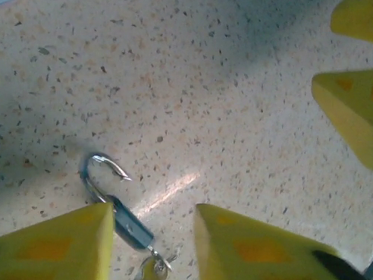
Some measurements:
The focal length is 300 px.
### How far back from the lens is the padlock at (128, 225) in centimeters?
14.0

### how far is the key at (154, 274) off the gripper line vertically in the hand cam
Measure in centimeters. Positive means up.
-7.9

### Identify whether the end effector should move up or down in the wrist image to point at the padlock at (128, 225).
down

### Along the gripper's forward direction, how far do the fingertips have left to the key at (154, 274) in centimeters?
3.5

